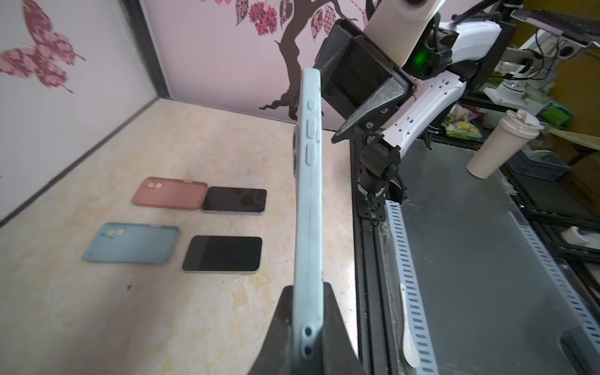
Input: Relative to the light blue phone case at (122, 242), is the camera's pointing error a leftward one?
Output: no
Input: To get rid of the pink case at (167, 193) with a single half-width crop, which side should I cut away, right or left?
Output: left
